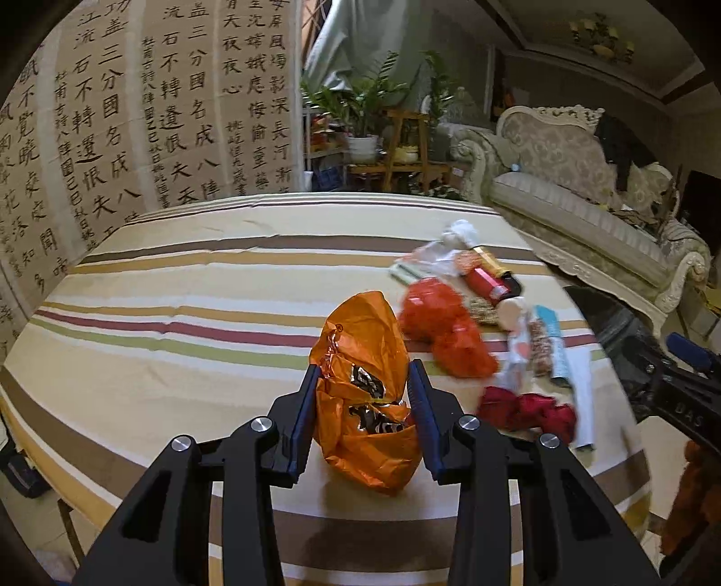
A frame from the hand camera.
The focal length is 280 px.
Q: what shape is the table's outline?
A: The table looks round or oval, with a curved edge.
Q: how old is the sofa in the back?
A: Can't tell the sofa's age from a photo.
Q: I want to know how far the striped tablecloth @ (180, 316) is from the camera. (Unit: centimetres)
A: Approx. 21.3 centimetres
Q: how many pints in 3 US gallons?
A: 24 US pints
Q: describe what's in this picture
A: Two black gripper jaws are at a shiny orange package on a cloth-covered table, with assorted small items to the right and a sofa, plants and a wall of Chinese calligraphy behind.
